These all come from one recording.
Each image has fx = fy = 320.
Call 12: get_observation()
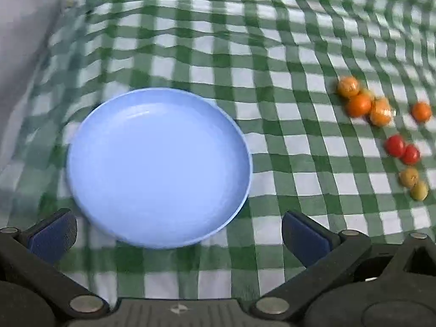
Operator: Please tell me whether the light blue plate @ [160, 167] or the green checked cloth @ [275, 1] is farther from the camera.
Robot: the green checked cloth
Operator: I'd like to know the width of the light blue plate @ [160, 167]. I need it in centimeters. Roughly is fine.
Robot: approx. 20 cm
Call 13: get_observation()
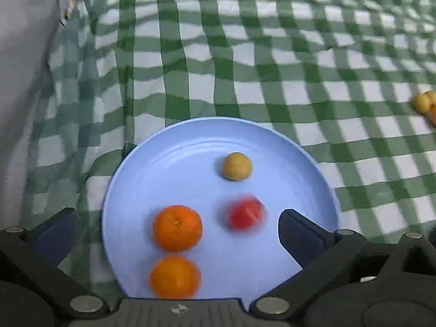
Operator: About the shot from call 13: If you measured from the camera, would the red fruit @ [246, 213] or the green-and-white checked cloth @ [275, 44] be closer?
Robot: the red fruit
